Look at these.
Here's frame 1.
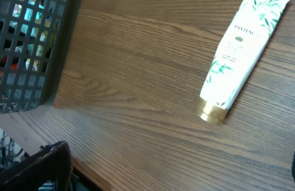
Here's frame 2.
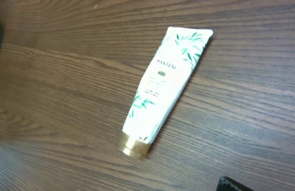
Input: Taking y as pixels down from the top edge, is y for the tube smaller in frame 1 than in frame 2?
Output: Yes.
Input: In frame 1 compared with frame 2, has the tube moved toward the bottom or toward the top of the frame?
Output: Toward the top.
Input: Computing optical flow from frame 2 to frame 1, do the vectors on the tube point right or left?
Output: Right.
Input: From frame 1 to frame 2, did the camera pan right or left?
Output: Right.
